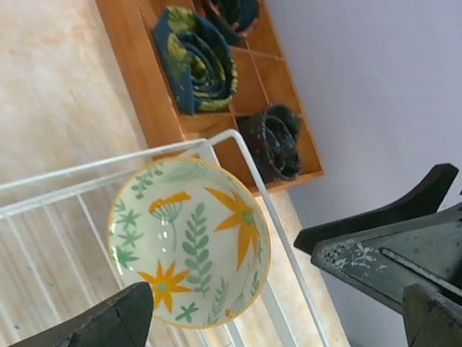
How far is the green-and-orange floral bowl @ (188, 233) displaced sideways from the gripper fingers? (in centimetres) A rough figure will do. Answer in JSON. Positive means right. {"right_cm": -7}
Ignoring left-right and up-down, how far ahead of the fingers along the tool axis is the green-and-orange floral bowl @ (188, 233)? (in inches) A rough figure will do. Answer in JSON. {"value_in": 6}
